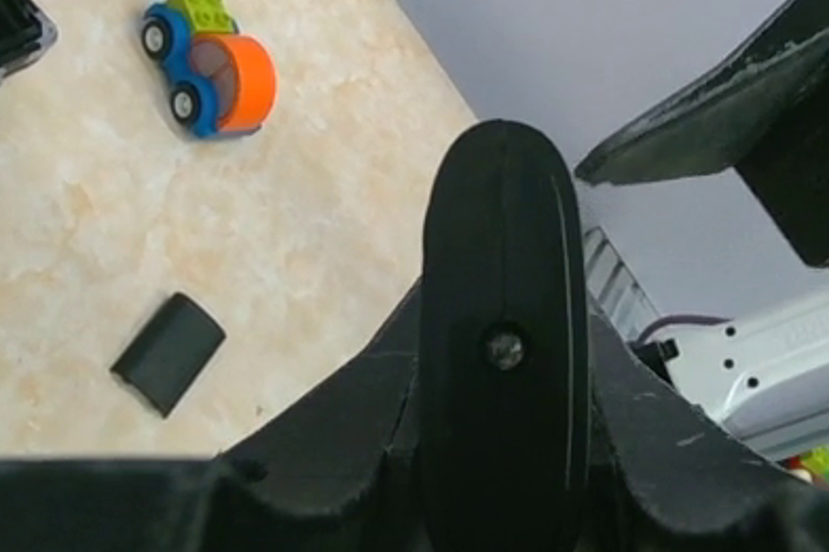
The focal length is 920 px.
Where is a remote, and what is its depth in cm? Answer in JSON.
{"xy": [168, 354], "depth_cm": 49.7}
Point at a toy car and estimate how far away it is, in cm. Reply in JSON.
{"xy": [208, 70], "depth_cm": 57.8}
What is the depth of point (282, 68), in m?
0.692
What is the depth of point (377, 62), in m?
0.797
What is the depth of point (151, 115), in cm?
57.2
